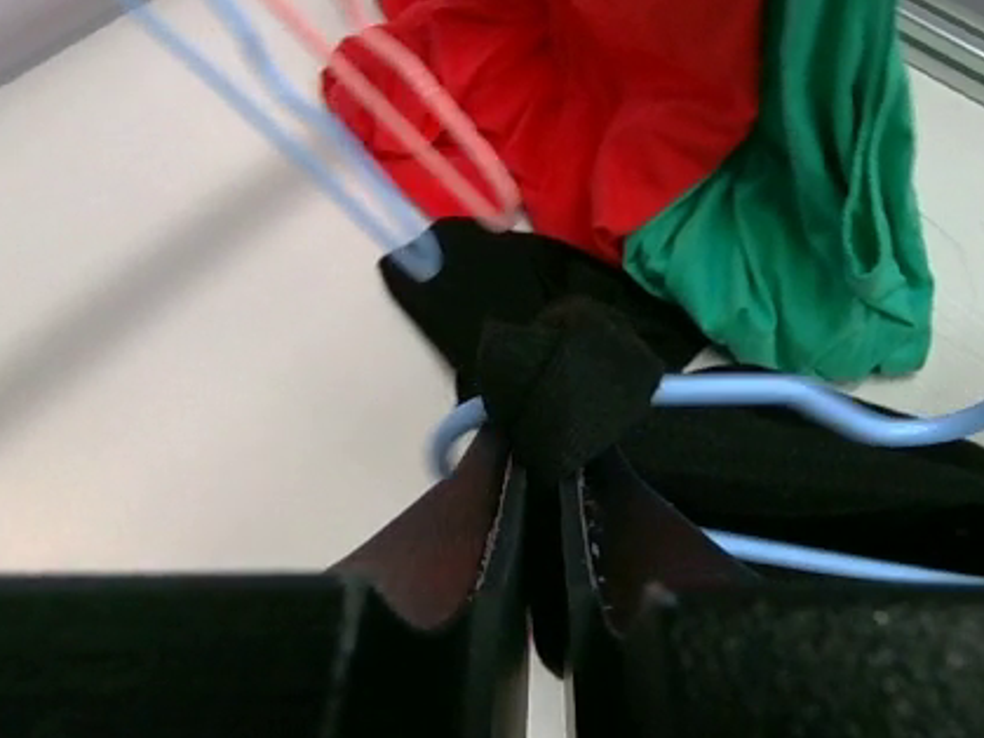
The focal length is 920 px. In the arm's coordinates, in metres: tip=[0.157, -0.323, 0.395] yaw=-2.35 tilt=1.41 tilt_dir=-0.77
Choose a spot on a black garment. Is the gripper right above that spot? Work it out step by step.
Black garment: pixel (501, 278)
Spot straight below the gripper: (573, 704)
Offset right in the picture ≈ -0.044 m
Offset up in the picture ≈ 0.248 m
Picture right, in the arm's axes = (cos(yaw), sin(yaw)) = (cos(-2.35), sin(-2.35)) = (-0.703, -0.711)
Picture up, in the arm's axes = (-sin(yaw), cos(yaw)) = (0.711, -0.703)
Move = offset right × picture right + offset up × picture up = -0.044 × (-0.703, -0.711) + 0.248 × (0.711, -0.703) = (0.207, -0.143) m
Target = tip + move = (0.157, -0.323) + (0.207, -0.143) = (0.364, -0.466) m
Length of the move = √(0.207² + (-0.143)²) = 0.252 m
Lined up (within 0.02 m)? 0.252 ≥ 0.02, so no
